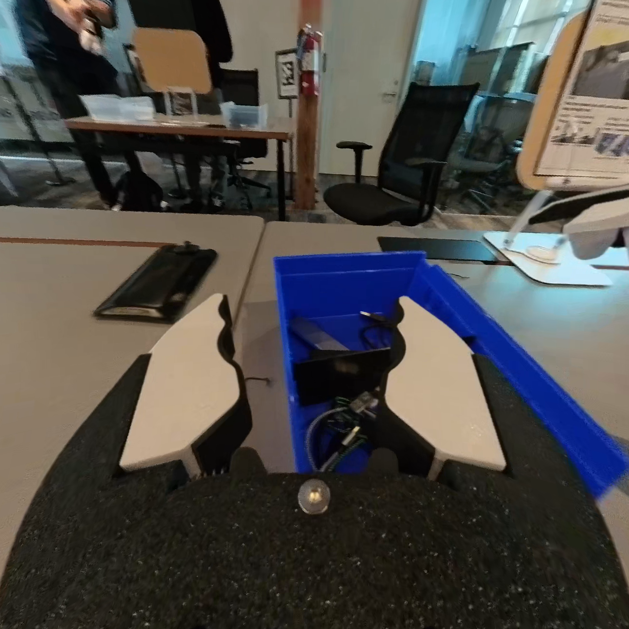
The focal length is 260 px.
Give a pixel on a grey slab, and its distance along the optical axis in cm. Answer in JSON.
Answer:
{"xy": [316, 335], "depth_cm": 35.9}

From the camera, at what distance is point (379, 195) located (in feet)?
5.306

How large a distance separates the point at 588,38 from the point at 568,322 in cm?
41.8

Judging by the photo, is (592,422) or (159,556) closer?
(159,556)

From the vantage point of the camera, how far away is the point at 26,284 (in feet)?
1.363

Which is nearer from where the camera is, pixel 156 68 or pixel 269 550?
pixel 269 550

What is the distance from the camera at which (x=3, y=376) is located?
29.4 cm

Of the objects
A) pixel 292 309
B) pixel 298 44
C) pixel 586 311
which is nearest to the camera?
pixel 292 309

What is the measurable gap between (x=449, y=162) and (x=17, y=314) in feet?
10.686

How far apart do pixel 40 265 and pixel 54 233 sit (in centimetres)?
13.9

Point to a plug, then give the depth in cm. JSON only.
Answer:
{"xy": [372, 316], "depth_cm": 39.5}

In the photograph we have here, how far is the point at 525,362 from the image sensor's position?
230 millimetres

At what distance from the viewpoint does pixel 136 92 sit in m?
2.040

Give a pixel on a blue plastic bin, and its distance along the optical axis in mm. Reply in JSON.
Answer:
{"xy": [343, 282], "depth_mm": 375}

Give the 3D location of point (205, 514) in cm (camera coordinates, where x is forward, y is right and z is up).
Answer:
(4.6, -1.9, -3.5)

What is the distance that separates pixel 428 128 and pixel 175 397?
74.18 inches

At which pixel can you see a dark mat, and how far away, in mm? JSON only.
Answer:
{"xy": [439, 248], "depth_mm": 604}

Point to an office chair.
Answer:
(408,153)

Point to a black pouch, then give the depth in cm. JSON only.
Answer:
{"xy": [160, 282], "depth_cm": 41.1}

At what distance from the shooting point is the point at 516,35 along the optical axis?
9.456 feet

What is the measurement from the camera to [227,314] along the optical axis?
12.1cm

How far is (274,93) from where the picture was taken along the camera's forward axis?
10.018 feet

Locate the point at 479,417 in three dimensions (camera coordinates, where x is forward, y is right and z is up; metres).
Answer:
(0.067, 0.042, -0.026)
